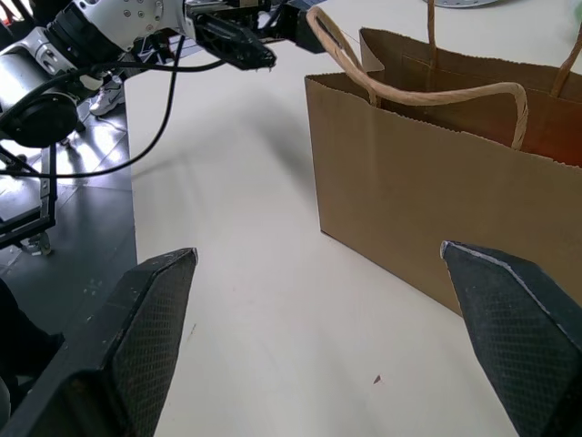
> For my depth test, please say which of the point at <94, 44> and the point at <567, 237> is the farther object.
The point at <94, 44>.
> From the camera's point of view, which is nearer: the point at <386, 276> or the point at <289, 234>?
The point at <386, 276>.
> depth from camera for the point at <374, 210>
~9.9 in.
> I want to know how far the point at <289, 234> is from the point at <275, 339>.
~3.9 in.
> Depth check: which is nearer the camera, the point at <275, 339> or the point at <115, 308>?
The point at <115, 308>.
> Compute the norm of the vector from the point at <567, 237> to the point at <115, 308>.
~7.1 in.
